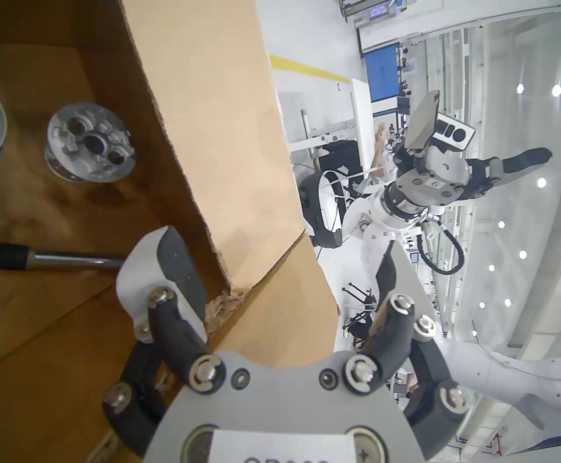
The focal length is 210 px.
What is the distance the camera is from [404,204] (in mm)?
284

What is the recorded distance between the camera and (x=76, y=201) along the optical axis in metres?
0.17

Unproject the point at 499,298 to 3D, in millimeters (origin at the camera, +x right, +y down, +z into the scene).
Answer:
(5809, 1821, 5270)

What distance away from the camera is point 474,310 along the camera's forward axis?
5794 millimetres

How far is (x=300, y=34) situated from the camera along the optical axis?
2117 mm

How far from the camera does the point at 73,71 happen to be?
16.2 centimetres

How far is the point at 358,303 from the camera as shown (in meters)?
4.05

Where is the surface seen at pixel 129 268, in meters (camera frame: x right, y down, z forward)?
(-0.064, 0.015, 0.084)

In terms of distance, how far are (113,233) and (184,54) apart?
6.76 inches

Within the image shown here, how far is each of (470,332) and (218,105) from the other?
28.400 ft

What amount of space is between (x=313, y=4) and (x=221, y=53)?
366.7 centimetres

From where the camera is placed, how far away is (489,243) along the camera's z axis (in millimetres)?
5385

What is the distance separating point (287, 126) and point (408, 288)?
1.97 meters

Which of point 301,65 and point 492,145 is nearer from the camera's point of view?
point 301,65

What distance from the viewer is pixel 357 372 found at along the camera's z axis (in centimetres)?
5.6

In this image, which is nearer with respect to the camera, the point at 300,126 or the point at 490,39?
the point at 300,126

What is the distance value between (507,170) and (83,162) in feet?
1.24

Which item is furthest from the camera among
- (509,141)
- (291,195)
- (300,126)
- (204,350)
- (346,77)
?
(509,141)

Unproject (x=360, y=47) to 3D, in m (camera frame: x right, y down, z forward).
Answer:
(1.793, -4.444, 4.794)

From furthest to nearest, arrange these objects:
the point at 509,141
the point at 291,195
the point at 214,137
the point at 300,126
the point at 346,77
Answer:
the point at 509,141 > the point at 346,77 > the point at 300,126 > the point at 291,195 > the point at 214,137

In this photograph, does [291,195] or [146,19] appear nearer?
[146,19]

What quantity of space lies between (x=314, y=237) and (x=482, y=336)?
7218 millimetres

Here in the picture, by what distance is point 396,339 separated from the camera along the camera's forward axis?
0.07 metres
